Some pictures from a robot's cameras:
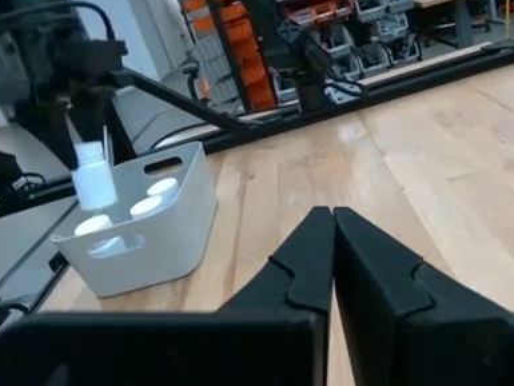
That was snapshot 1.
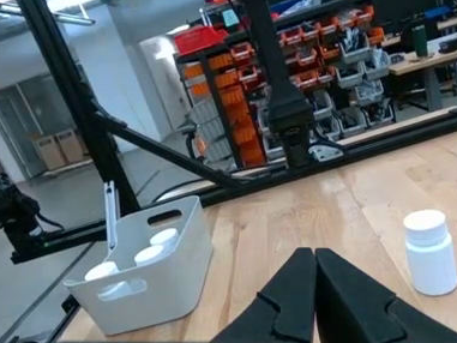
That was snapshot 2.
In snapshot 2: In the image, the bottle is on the right.
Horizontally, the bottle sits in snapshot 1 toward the left.
